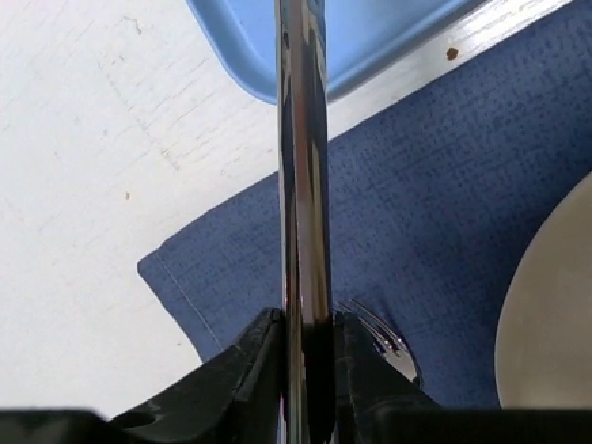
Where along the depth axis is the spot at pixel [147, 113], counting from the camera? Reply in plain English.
The spot at pixel [147, 113] has a depth from the camera of 26.5 cm.

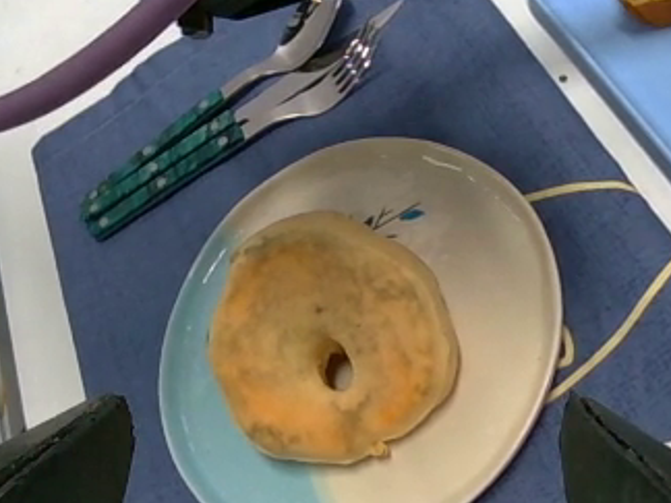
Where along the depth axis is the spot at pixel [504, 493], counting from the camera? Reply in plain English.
The spot at pixel [504, 493] has a depth from the camera of 32.0 cm.

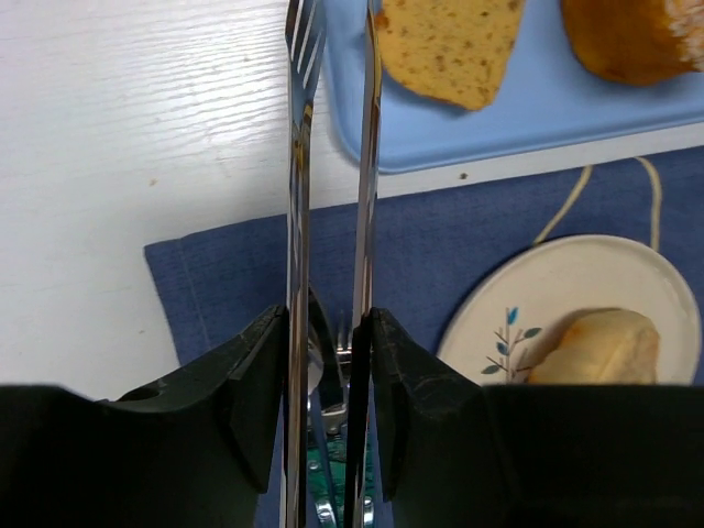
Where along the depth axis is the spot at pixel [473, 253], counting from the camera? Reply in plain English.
The spot at pixel [473, 253] has a depth from the camera of 27.6 cm.

